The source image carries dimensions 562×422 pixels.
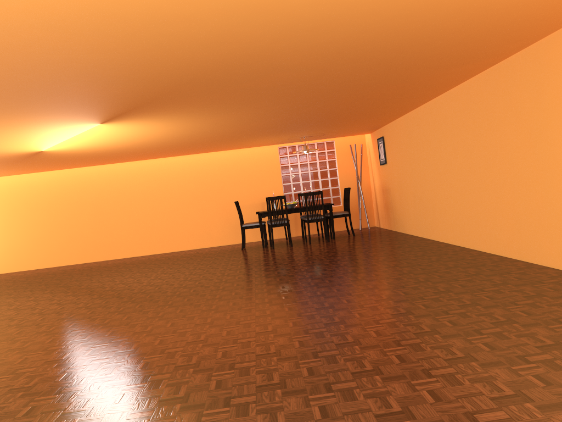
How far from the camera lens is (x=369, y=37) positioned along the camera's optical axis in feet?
9.88

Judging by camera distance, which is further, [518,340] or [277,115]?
[277,115]

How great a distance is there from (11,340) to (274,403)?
2.52 metres

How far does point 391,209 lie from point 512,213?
149 inches

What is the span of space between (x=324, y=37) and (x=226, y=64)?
2.30ft

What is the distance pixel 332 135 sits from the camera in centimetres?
832

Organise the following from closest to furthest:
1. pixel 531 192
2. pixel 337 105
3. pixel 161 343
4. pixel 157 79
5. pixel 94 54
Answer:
pixel 94 54 < pixel 161 343 < pixel 157 79 < pixel 531 192 < pixel 337 105

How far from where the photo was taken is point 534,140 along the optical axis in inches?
150

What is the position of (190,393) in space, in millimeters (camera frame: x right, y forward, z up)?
(-396, 2133, -800)

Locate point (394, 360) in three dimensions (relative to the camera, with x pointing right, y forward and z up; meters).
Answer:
(0.52, 2.23, -0.69)

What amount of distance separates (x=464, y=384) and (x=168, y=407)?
1.19 meters

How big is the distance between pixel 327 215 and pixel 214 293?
384 centimetres

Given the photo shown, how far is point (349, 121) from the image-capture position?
22.3 feet

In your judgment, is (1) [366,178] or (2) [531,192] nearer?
(2) [531,192]

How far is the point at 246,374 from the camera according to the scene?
2.28 meters

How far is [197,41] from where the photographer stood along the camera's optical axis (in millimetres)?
2697

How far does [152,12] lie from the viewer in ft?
7.30

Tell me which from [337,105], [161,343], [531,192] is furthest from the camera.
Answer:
[337,105]

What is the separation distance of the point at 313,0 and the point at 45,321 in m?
3.37

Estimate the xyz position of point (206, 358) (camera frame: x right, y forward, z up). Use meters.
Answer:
(-0.40, 2.59, -0.78)

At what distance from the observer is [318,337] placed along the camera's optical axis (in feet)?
8.92

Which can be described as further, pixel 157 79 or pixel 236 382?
pixel 157 79

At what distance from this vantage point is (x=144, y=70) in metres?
3.13
